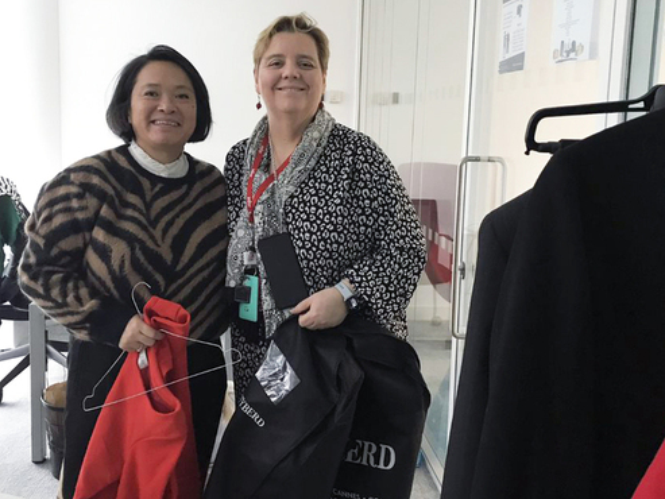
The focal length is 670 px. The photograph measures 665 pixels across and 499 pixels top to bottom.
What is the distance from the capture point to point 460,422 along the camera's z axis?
830mm

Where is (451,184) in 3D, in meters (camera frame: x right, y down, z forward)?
(0.44, -0.24, 2.48)

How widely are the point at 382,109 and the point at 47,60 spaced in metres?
2.64

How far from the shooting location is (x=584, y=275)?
66 cm

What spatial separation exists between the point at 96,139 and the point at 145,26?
0.93 meters

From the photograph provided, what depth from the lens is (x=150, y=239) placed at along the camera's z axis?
1.69 metres

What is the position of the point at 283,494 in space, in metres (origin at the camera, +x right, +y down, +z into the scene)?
(-0.10, 0.52, 1.43)

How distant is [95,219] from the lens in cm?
169

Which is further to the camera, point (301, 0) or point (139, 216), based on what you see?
point (301, 0)

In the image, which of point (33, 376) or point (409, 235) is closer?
point (409, 235)

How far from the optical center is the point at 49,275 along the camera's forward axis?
1.66 m

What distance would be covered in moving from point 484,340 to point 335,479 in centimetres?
79

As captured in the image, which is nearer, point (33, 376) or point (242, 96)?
point (33, 376)

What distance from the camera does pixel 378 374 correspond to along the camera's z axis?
58.0 inches

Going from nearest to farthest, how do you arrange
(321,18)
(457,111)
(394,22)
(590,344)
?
(590,344), (457,111), (394,22), (321,18)

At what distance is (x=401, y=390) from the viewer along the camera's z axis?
147 cm

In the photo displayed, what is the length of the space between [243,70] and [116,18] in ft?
3.32

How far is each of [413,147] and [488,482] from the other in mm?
2446

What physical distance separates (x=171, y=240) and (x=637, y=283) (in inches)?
49.2

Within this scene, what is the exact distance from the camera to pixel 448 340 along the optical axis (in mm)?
2610

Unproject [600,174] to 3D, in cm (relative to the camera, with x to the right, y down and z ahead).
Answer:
(27, -8, 68)

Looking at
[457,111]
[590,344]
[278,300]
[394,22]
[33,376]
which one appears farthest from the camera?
[394,22]

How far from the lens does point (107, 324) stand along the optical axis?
1640mm
